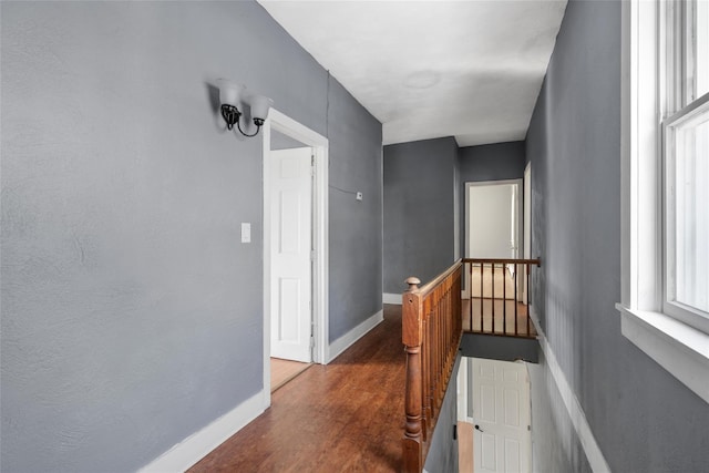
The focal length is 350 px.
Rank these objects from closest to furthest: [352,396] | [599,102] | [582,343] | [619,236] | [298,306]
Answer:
[619,236] → [599,102] → [582,343] → [352,396] → [298,306]

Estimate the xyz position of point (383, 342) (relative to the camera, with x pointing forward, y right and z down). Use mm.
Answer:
(3668, 309, 1118)

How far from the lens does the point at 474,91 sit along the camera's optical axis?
3688 mm

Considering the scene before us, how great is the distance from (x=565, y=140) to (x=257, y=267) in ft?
7.70

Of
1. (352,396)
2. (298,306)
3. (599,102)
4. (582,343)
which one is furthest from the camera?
(298,306)

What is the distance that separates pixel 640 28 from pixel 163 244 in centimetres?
211

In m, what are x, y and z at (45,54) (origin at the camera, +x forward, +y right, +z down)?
(1.21, -1.07, -0.63)

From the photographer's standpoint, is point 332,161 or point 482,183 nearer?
point 332,161

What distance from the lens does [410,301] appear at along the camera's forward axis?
5.73 feet

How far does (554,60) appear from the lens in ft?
9.25

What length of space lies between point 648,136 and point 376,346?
9.45ft

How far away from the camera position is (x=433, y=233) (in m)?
5.52

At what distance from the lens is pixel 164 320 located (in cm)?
165

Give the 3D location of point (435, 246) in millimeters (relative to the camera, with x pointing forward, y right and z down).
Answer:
(5496, 1282, 157)

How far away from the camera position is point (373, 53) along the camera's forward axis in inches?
114

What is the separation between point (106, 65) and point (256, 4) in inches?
48.8

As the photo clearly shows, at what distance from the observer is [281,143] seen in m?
3.36

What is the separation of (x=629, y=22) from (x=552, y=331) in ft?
8.31

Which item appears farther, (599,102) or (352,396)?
(352,396)

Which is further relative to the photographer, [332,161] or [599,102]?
[332,161]

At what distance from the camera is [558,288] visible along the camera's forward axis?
2746 millimetres

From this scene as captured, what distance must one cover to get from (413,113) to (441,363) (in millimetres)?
3024

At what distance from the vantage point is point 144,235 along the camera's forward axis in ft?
5.10
